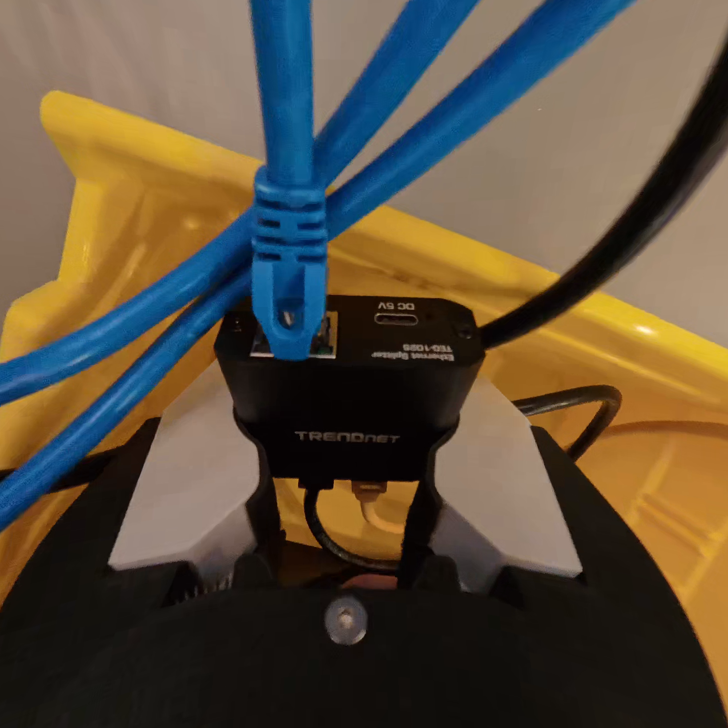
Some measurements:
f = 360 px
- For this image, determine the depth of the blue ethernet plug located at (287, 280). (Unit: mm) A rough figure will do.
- 57 millimetres
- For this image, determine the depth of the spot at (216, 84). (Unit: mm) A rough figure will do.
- 143 millimetres
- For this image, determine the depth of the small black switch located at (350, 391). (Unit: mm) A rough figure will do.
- 78 millimetres
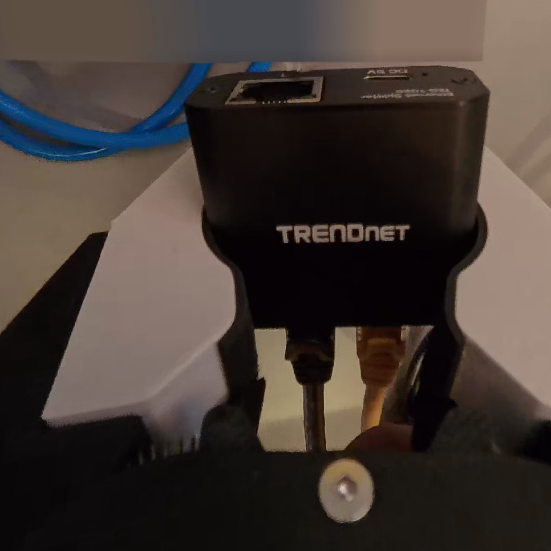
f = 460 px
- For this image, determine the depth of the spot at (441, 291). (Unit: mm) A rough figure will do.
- 92 millimetres
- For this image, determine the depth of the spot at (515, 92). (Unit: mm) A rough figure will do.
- 162 millimetres
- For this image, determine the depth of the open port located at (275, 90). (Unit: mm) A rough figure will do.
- 78 millimetres
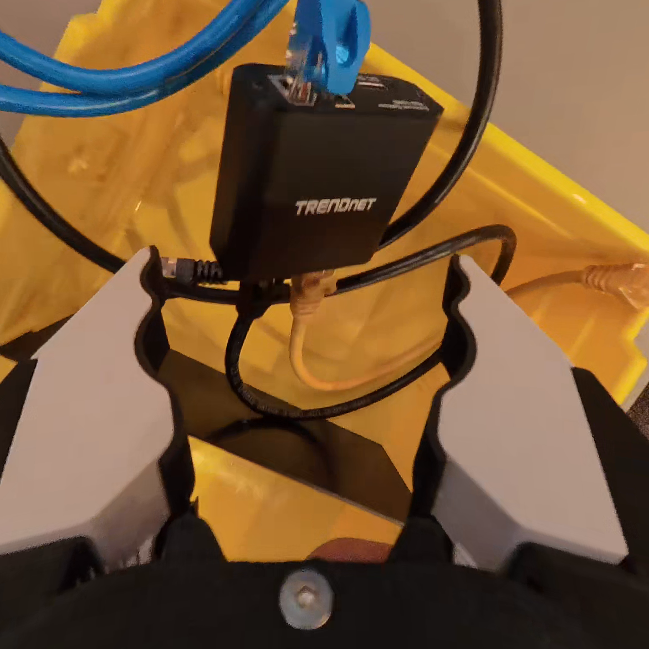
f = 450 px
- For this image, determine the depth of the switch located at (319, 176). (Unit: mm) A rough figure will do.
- 104 millimetres
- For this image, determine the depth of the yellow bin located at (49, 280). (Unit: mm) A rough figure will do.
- 168 millimetres
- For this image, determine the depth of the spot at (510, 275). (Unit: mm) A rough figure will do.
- 230 millimetres
